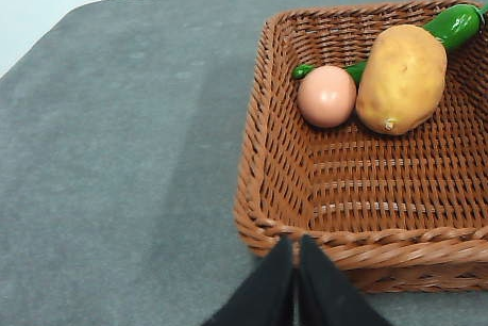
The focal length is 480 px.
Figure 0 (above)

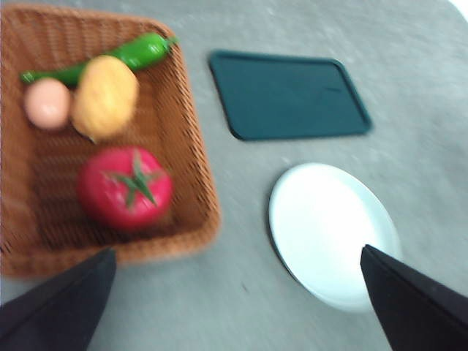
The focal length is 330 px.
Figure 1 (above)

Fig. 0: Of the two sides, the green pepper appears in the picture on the right.
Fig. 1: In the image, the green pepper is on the left.
